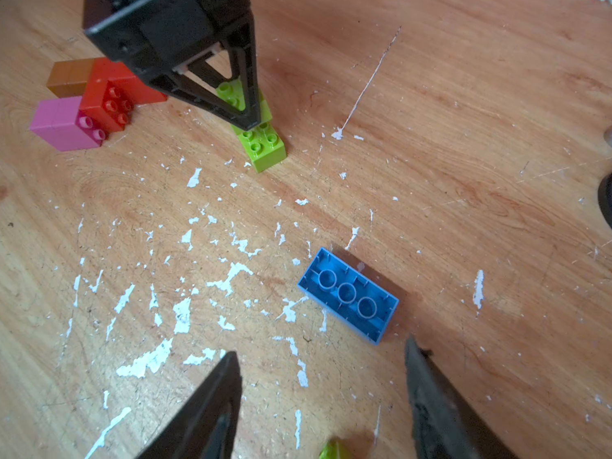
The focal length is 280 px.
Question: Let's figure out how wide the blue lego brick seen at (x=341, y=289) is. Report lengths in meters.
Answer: Just about 0.04 m.

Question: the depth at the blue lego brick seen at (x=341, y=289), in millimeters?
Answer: I'd estimate 218 mm.

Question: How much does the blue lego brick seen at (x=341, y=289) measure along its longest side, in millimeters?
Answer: close to 74 mm

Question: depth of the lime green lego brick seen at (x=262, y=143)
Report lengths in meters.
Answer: Depth: 0.26 m.

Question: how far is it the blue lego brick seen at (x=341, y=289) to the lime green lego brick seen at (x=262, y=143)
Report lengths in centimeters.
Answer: Just about 15 cm.

